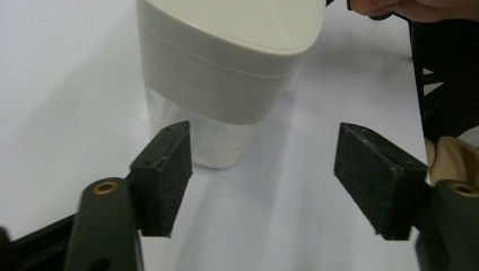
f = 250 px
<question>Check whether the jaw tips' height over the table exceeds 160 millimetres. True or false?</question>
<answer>False.</answer>
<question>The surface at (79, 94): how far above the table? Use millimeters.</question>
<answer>About 0 millimetres.</answer>
